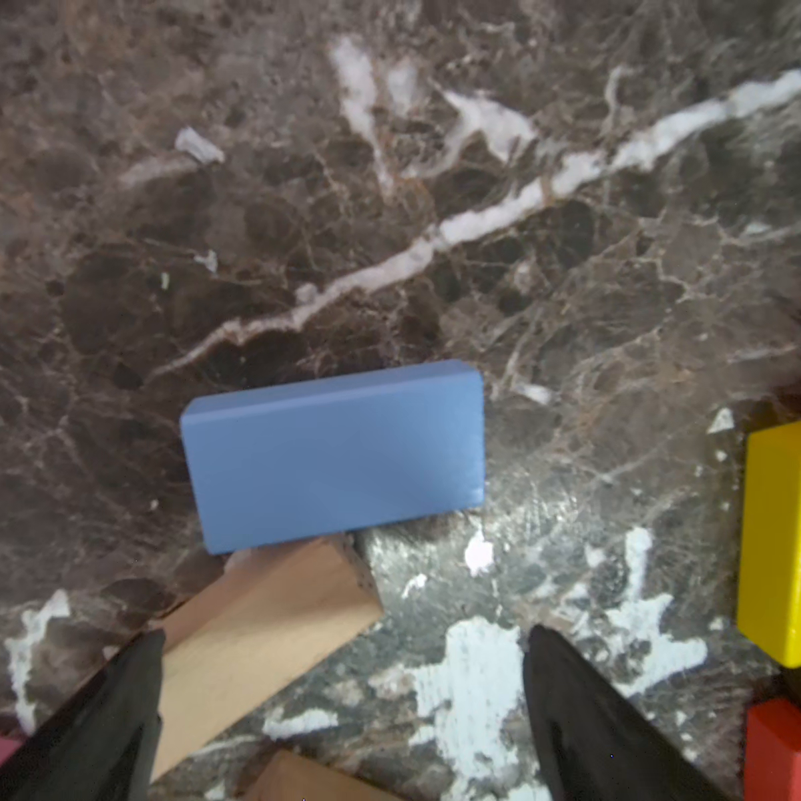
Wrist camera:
grip width for the light blue block at <348, 452> (centimeters):
3.1
depth to the light blue block at <348, 452> (centimeters):
9.1
real length of the light blue block at <348, 452> (centimeters):
6.0
